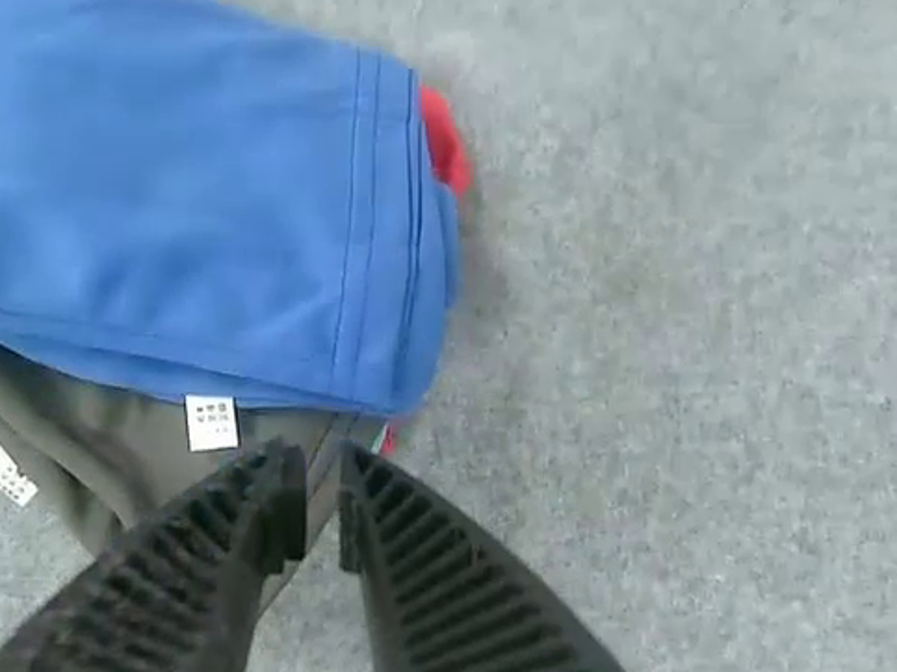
Is the small white tag more than 3 centimetres in width? (yes/no) No.
Distance of the blue shirt from the lens? Answer in centimeters. Roughly is fine. Number only. 25
distance camera the small white tag
Answer in centimeters. Roughly is fine. Number only. 25
Estimate the distance that separates the blue shirt located at (145, 199) and the small white tag located at (212, 424). Answer in centimeters. Roughly is fine. Number only. 7
